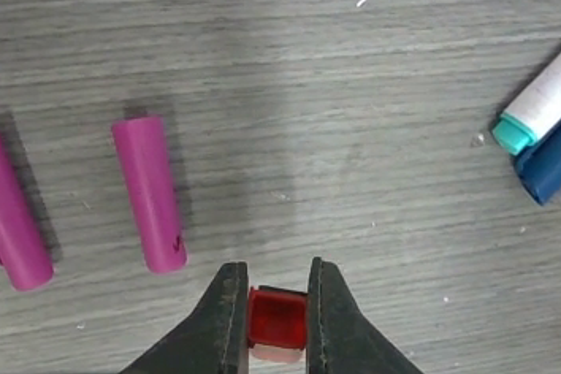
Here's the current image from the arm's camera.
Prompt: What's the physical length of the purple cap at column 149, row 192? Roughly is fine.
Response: 4cm

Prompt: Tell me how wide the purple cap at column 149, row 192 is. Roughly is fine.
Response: 1cm

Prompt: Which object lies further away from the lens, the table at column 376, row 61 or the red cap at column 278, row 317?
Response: The table

